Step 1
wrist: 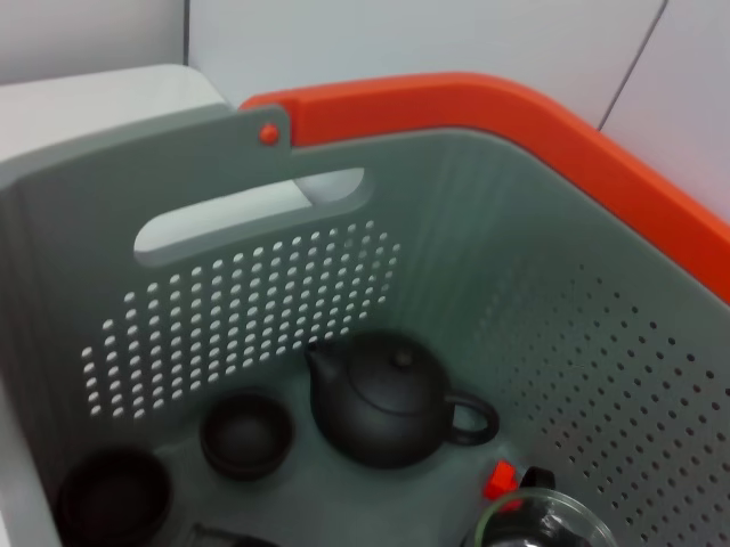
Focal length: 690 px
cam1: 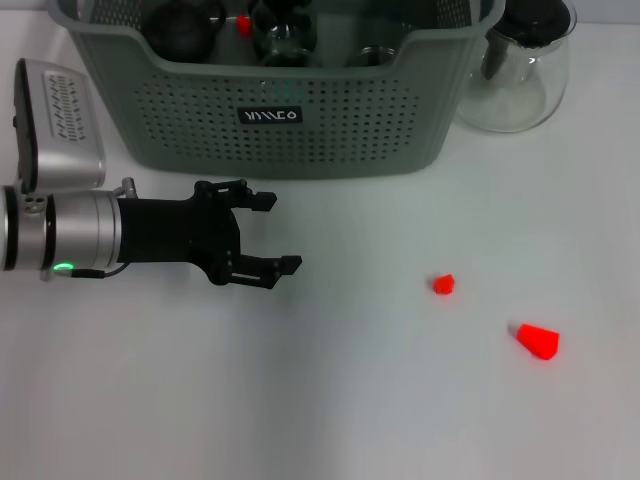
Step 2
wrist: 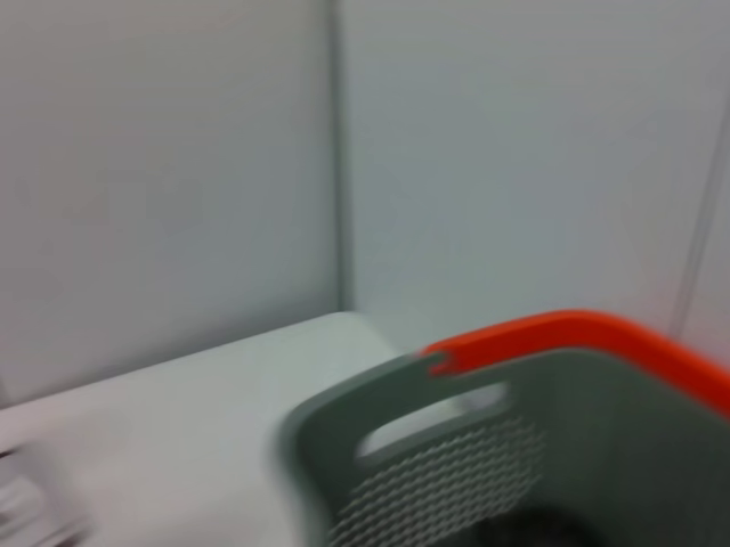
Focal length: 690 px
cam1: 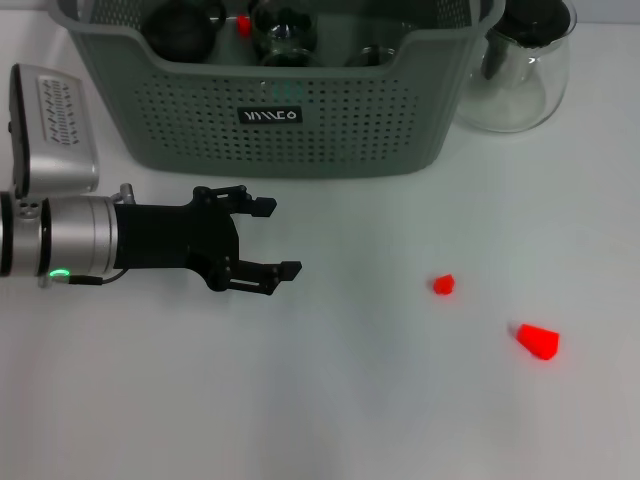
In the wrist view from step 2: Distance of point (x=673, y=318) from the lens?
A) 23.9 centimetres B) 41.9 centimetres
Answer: B)
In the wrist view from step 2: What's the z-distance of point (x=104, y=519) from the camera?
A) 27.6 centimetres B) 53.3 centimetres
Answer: B)
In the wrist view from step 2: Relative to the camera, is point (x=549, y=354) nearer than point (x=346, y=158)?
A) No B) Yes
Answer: B)
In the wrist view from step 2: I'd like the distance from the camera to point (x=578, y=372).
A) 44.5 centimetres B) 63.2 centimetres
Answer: A)
